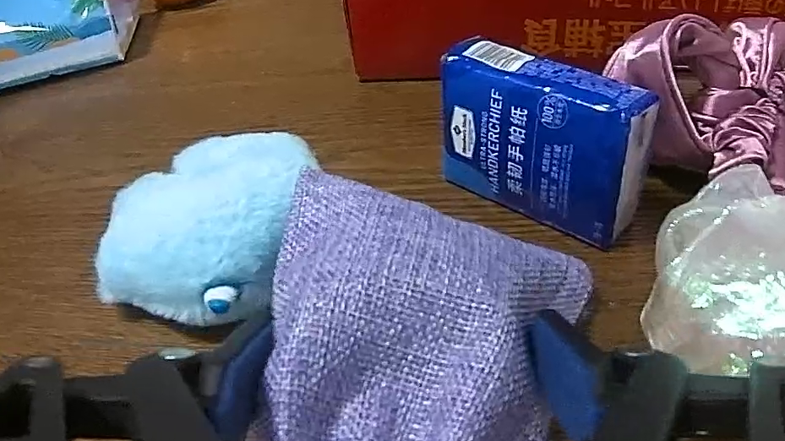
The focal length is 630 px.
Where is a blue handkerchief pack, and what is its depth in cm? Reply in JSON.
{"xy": [542, 154], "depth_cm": 20.7}
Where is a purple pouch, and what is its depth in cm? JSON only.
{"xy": [403, 329], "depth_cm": 13.8}
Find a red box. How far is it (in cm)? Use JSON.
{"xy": [581, 0], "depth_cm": 28.6}
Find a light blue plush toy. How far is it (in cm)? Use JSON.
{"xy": [201, 229], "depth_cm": 18.1}
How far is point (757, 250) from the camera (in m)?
0.13
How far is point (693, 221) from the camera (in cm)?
13.8
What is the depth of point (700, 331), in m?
0.13
